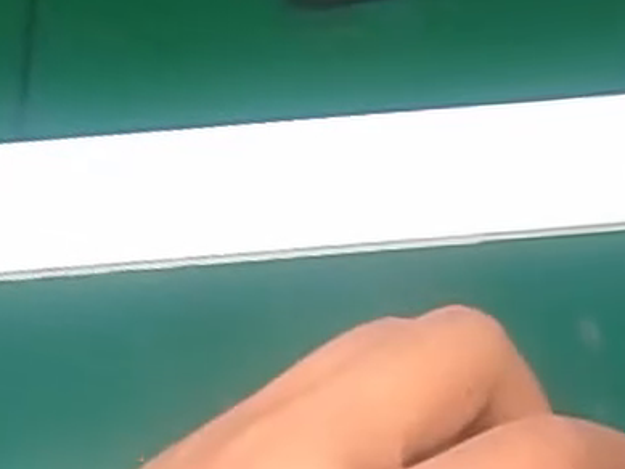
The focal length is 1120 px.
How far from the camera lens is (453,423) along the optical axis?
0.196 metres

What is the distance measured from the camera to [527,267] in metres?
0.269

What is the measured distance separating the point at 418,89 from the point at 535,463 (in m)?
1.095

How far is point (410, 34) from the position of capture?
1.270 metres

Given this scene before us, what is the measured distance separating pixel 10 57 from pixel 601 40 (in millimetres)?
633

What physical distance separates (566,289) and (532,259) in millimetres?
11

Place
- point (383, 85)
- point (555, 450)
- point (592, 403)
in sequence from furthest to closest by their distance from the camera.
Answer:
point (383, 85), point (592, 403), point (555, 450)

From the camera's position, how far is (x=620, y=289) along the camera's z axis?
0.265 m

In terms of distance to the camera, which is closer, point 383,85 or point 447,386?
point 447,386

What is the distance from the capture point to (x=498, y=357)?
20.6 cm

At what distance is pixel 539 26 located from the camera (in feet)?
4.159

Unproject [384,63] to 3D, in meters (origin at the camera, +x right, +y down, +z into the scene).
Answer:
(0.083, -0.196, 1.283)

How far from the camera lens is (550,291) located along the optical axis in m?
0.268

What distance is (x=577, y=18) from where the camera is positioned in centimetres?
125.6

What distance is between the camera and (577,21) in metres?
1.256

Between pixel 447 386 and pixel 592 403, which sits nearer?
pixel 447 386

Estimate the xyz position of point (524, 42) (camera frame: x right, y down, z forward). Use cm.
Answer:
(24.3, -22.0, 127.6)

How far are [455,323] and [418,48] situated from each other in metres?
1.091

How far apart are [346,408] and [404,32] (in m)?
1.121

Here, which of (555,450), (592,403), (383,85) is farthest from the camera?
(383,85)

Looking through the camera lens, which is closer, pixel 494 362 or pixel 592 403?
pixel 494 362

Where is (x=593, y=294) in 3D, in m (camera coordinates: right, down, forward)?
(0.067, 0.014, 0.265)

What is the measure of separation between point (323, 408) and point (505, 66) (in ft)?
3.697
